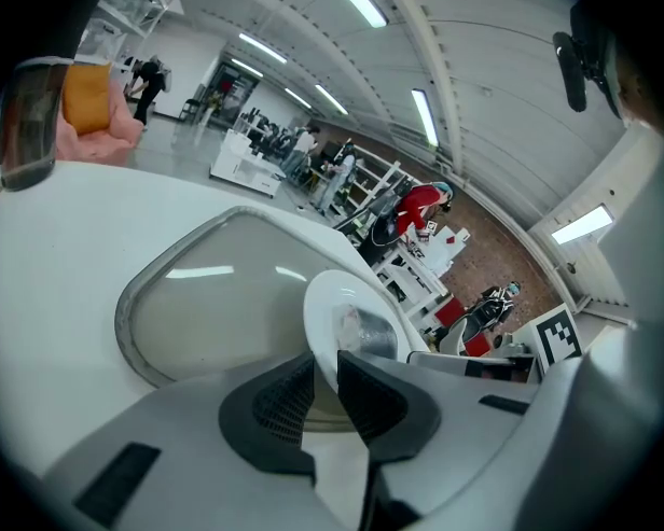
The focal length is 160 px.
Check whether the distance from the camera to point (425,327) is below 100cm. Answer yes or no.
No

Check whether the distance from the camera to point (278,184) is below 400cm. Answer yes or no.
Yes

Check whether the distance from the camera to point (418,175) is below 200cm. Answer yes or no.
No

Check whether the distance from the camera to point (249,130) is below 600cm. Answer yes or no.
Yes

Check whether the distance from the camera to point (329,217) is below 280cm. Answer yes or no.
No

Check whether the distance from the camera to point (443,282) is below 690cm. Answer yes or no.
Yes

